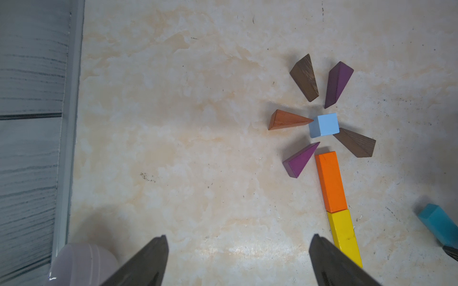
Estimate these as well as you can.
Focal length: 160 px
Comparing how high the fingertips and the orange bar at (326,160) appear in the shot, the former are lower.
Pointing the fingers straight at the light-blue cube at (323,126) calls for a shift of 134 millimetres right and 11 millimetres up.
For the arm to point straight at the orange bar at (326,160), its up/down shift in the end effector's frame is 39 millimetres down.
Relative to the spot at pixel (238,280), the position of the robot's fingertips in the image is higher.
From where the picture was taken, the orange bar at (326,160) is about 256 millimetres away.
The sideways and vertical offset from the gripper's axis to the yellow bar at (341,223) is 168 millimetres right and 121 millimetres down.
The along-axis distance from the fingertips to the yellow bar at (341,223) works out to 115 millimetres.
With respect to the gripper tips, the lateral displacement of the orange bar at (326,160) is 147 millimetres right.
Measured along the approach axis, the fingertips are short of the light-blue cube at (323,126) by 169 millimetres.
